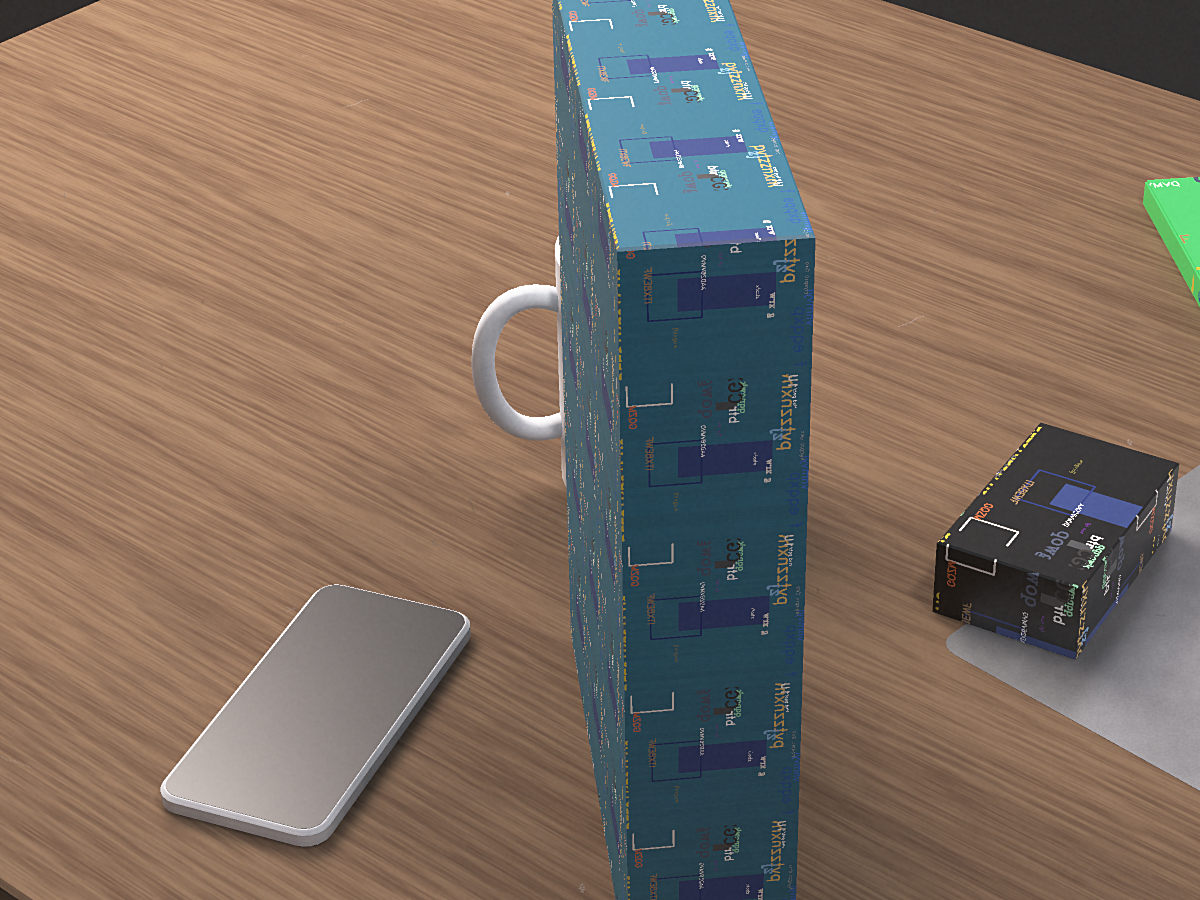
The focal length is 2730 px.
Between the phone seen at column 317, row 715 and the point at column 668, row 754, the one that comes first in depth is the point at column 668, row 754.
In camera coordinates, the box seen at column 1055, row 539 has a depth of 107.7 centimetres.
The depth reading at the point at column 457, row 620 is 108.5 centimetres.
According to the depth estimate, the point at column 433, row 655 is 106.7 centimetres from the camera.
